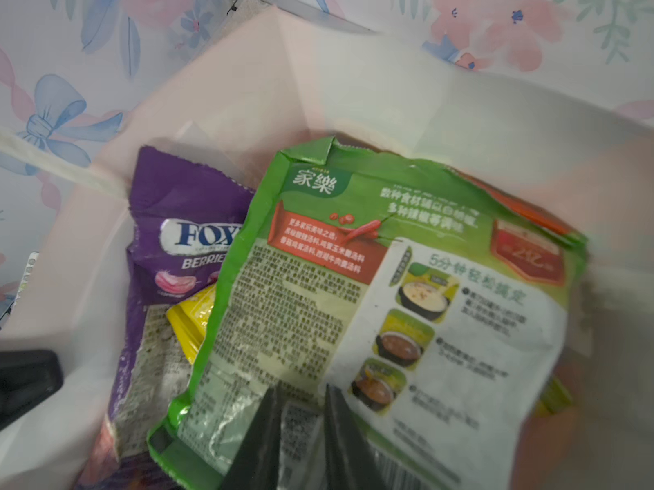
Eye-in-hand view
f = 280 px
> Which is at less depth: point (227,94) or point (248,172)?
point (227,94)
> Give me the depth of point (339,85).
11.1 cm
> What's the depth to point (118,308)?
10.0 cm
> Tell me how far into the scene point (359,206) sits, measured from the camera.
11.4 cm
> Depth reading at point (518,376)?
9.1 cm
